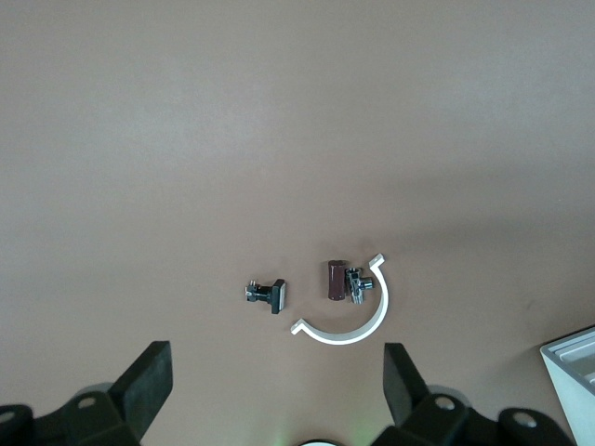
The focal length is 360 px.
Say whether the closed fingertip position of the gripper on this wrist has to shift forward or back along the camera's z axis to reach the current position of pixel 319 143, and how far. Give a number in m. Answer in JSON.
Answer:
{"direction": "forward", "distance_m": 0.396}

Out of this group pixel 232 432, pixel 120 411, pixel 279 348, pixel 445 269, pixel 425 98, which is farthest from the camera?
pixel 232 432

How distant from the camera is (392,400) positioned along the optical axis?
13.5 cm

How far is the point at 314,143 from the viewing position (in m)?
0.561

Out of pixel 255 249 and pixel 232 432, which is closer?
pixel 255 249

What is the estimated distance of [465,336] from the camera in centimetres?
62.1

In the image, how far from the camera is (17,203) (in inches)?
23.58

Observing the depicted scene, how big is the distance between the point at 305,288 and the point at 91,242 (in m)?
0.372

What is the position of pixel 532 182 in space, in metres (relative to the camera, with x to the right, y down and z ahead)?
(0.364, -0.070, 0.561)

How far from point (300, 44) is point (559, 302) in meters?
0.595

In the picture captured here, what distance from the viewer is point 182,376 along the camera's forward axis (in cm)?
65.8

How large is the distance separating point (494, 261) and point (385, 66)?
35.8 centimetres

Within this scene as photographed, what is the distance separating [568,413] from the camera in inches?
24.59

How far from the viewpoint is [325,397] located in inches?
25.82

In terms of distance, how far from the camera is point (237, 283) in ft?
2.019

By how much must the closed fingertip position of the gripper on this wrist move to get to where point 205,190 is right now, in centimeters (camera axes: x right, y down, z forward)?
(-14.2, -12.2, 41.9)

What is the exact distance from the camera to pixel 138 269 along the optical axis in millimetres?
617

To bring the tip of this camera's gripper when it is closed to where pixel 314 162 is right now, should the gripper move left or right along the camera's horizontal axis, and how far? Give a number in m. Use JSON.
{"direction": "right", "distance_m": 0.033}

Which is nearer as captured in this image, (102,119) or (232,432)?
(102,119)

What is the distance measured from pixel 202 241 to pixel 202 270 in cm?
5.2

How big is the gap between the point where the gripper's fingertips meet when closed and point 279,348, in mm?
499

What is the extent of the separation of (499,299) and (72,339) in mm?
758

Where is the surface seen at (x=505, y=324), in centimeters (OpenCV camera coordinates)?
(35.2, 16.8, 61.4)

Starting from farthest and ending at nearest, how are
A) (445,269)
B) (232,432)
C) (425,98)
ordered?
(232,432), (445,269), (425,98)

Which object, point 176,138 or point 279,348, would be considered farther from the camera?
point 279,348

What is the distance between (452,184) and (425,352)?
0.969 ft

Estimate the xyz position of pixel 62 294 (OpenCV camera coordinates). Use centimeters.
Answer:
(-42.0, 11.9, 63.1)
